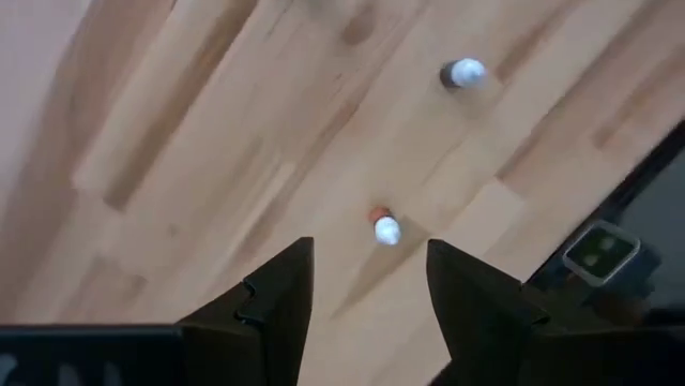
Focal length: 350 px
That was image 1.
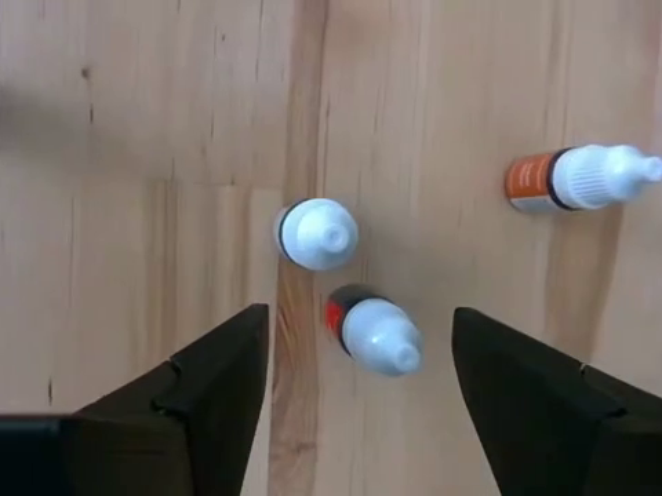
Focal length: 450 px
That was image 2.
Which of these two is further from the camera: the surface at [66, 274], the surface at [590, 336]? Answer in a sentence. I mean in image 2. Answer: The more distant is the surface at [590, 336].
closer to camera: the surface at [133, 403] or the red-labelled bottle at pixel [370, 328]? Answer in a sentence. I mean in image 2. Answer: The surface at [133, 403] is nearer.
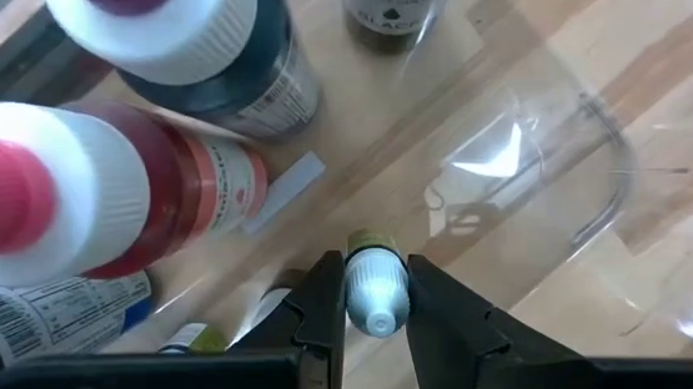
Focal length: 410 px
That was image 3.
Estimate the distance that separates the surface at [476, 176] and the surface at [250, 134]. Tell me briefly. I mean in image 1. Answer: Somewhere around 183 mm.
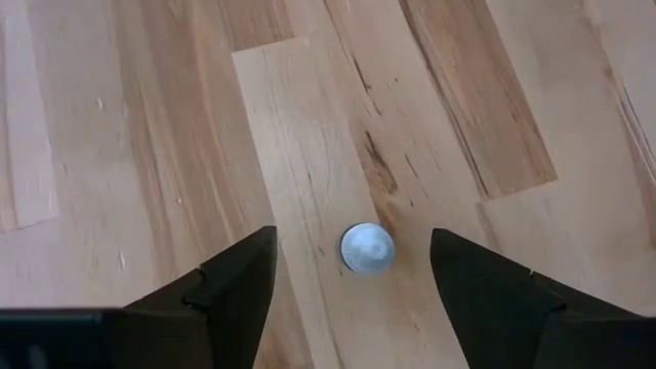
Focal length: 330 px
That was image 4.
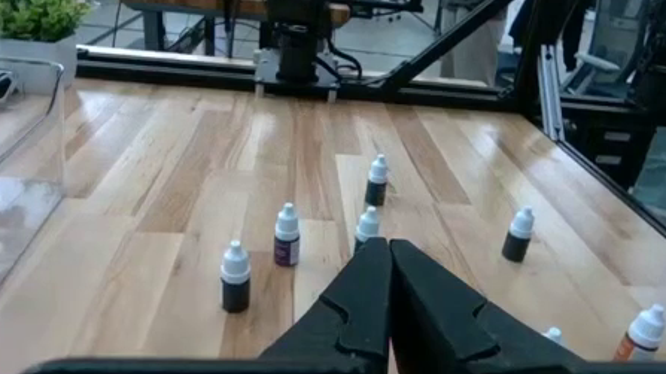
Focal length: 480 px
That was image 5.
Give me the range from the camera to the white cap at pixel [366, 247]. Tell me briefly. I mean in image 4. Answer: 104 mm or so.
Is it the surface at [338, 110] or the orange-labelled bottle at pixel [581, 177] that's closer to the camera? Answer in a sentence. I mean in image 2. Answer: The orange-labelled bottle at pixel [581, 177] sits closer.
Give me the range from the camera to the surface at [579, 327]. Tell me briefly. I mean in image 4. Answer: Maybe 53 mm.
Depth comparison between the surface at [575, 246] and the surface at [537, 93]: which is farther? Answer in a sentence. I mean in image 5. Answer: The surface at [537, 93] sits farther back.
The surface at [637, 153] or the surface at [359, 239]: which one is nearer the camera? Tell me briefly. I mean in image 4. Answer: Looks like the surface at [359, 239].
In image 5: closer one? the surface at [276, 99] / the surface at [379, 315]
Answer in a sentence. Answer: It looks like the surface at [379, 315] is nearer.
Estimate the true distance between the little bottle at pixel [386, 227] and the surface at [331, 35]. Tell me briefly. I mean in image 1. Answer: 142 mm or so.
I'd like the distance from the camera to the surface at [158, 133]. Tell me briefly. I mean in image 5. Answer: 557 mm from the camera.
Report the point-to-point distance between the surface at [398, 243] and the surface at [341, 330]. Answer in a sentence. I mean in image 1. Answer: It comes to 98 mm.
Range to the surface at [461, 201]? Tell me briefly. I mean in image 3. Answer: Looks like 154 mm.
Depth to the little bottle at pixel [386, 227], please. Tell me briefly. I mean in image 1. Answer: About 248 mm.
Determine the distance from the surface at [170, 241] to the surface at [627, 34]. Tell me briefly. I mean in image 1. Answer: About 390 mm apart.
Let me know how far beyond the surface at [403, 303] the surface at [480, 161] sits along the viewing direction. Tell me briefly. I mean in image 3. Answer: Roughly 63 mm.
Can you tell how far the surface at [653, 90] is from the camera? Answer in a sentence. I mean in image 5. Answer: It's roughly 767 mm from the lens.
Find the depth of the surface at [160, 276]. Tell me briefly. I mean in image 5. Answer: Looks like 343 mm.
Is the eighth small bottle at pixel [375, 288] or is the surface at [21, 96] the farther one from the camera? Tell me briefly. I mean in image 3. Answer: The surface at [21, 96].
